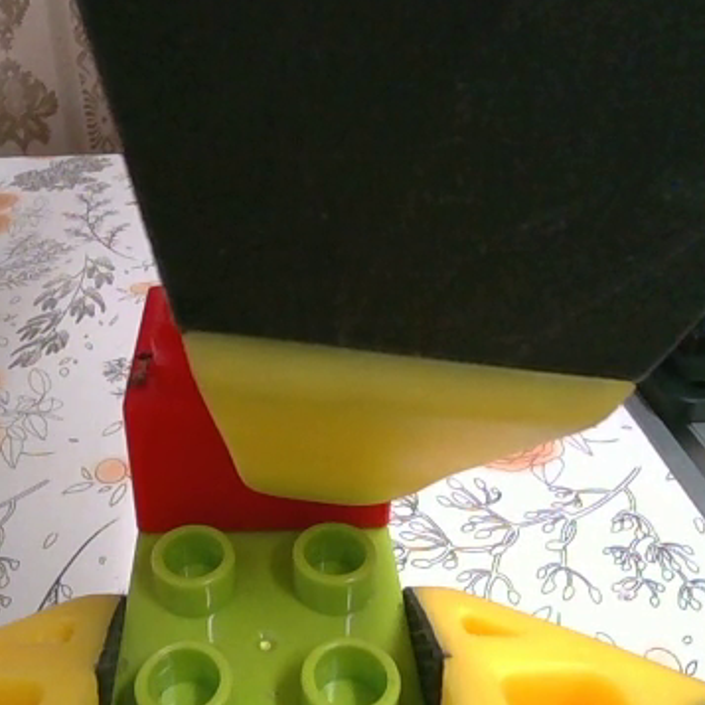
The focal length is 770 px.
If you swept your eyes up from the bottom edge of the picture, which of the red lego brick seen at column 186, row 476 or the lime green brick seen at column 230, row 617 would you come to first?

The lime green brick

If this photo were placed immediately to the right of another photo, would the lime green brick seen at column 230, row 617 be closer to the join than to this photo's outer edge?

Yes

